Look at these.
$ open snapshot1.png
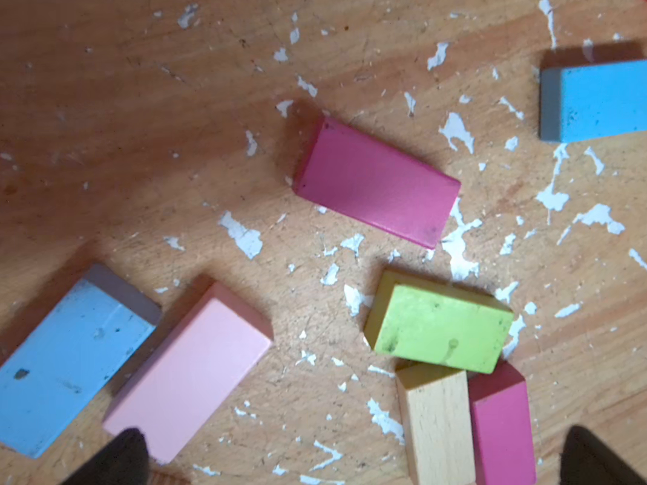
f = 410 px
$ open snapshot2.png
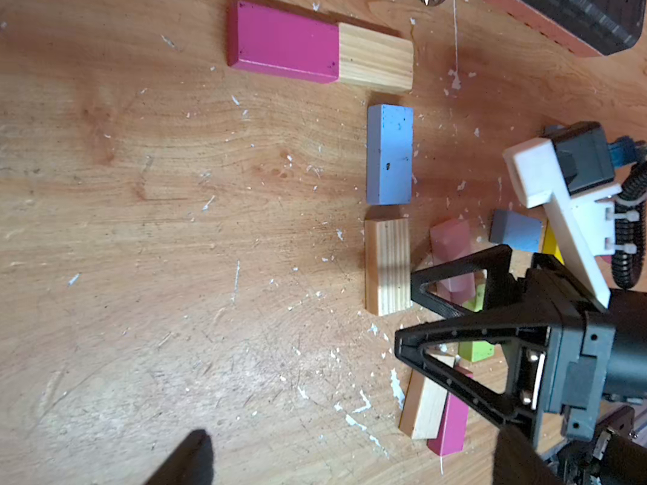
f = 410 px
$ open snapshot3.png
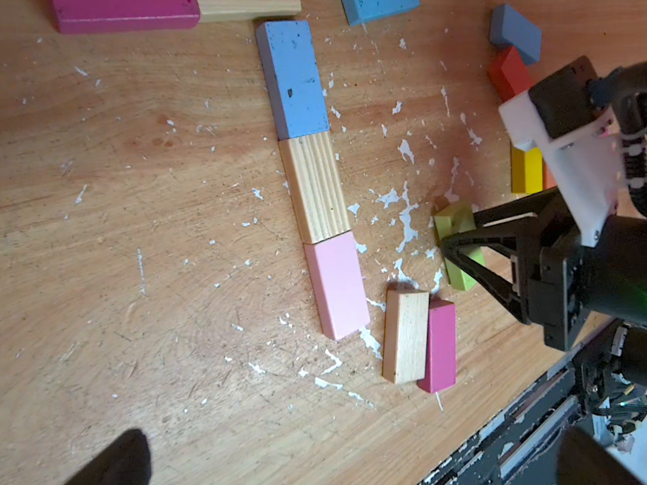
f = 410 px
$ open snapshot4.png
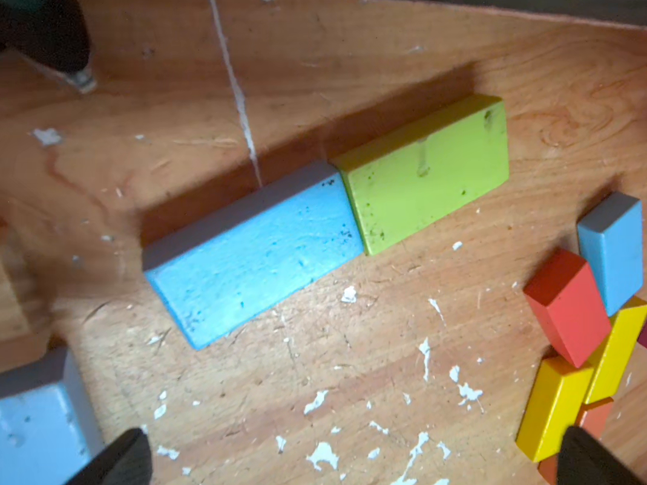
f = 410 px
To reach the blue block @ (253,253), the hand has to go left.
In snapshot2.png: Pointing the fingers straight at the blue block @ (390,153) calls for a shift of 24 millimeters to the right and 5 millimeters up.
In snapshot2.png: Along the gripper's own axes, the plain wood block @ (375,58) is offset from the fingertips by 14 millimeters to the right, 57 millimeters up and 202 millimeters forward.
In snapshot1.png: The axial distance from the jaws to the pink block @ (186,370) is 46 millimeters.
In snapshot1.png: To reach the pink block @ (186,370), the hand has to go left.
